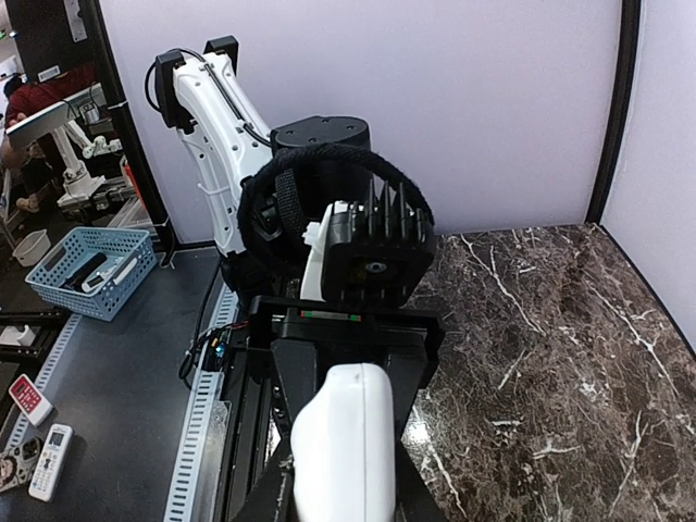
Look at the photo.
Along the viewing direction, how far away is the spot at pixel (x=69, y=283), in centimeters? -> 71.8 cm, roughly.
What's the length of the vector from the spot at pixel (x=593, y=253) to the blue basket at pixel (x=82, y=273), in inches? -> Just about 44.6 in.
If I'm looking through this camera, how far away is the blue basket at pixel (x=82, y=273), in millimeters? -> About 736 mm.
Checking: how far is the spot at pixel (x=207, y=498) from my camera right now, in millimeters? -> I'd say 383 mm.
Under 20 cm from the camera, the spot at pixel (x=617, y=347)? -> no
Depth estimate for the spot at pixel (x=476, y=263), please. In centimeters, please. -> Its depth is about 66.9 cm.
